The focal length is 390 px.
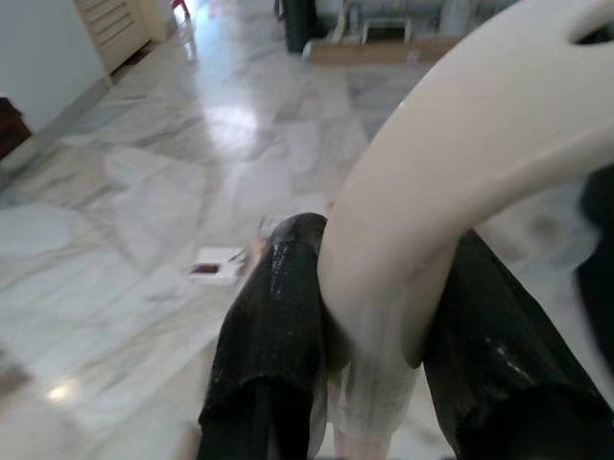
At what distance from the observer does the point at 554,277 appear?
37.71 inches

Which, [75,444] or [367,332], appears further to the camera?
[75,444]

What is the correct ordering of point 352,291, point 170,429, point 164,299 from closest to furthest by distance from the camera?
point 352,291
point 170,429
point 164,299

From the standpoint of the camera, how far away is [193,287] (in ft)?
3.462

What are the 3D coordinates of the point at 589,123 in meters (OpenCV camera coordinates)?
(0.044, -0.016, 0.060)

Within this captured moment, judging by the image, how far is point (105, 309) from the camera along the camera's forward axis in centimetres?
103.3

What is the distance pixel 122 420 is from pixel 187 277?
1.232 feet

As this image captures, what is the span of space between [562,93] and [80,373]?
42.97 inches

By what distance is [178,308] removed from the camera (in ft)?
3.314

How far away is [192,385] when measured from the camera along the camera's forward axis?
34.16 inches

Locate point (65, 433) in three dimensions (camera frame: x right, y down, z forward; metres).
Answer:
(-0.515, 0.448, 0.834)

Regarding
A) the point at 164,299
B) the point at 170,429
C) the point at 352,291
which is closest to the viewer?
the point at 352,291

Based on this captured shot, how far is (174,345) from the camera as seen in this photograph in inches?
36.84

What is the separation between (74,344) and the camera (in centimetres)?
96.8

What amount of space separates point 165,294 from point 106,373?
0.230 m

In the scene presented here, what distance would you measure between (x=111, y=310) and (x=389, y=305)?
1.121m

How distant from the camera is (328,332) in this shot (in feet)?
0.224

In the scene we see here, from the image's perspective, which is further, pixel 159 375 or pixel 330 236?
pixel 159 375

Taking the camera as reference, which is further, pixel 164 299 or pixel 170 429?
pixel 164 299

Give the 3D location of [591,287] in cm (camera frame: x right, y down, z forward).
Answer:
(64.7, 13.9, 87.2)

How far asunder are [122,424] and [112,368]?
0.441ft

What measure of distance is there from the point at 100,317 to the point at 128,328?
0.094 m

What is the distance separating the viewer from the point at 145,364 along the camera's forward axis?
0.911 m
